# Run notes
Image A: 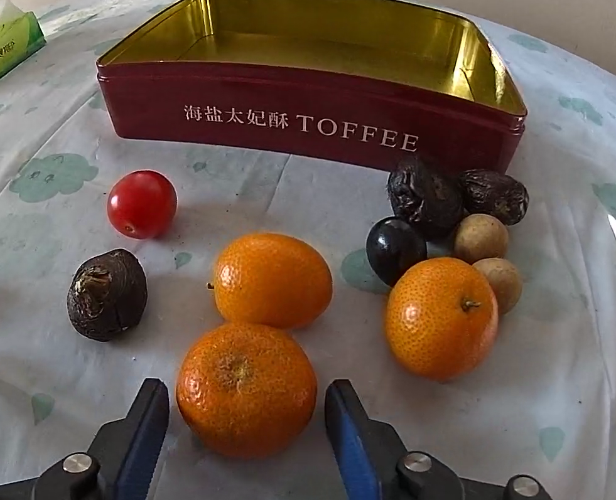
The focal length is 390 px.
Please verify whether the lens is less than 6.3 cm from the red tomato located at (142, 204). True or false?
False.
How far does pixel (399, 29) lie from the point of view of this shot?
Depth: 28.6 cm.
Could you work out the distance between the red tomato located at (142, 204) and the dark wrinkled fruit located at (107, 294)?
About 4.2 cm apart.
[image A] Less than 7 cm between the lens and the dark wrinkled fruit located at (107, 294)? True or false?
False.
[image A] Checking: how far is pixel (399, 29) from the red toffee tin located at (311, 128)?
It comes to 18.2 cm.
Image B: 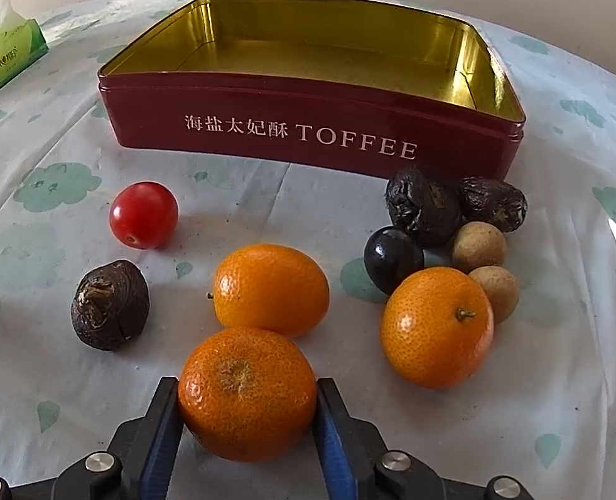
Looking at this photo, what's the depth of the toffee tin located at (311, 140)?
About 18.9 cm from the camera.
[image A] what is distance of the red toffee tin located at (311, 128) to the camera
The camera is 18.5 cm from the red toffee tin located at (311, 128).
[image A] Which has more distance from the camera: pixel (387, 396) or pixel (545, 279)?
Pixel (545, 279), it's more distant.
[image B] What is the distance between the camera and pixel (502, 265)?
That's 16.9 cm.
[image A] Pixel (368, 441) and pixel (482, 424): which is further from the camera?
The more distant is pixel (482, 424).
